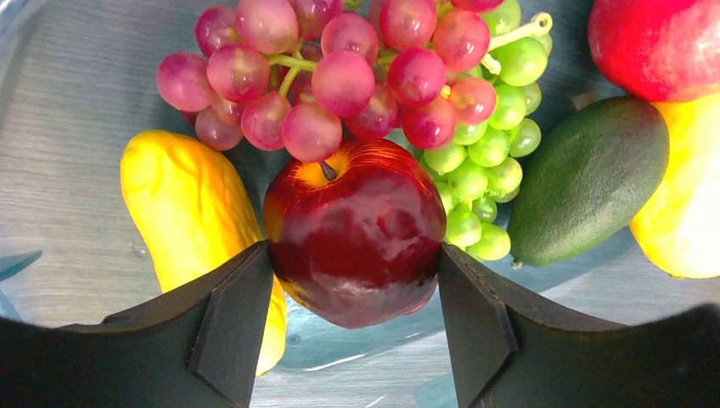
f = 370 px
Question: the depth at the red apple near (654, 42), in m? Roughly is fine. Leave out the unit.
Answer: 0.15

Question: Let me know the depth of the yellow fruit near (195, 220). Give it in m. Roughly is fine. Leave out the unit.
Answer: 0.14

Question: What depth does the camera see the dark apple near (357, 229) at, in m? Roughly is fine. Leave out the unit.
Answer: 0.12

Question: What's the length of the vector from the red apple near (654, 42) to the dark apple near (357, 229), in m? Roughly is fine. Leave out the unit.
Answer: 0.15

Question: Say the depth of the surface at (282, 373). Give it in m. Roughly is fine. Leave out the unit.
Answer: 0.22

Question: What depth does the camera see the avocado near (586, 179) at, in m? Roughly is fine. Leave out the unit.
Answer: 0.17

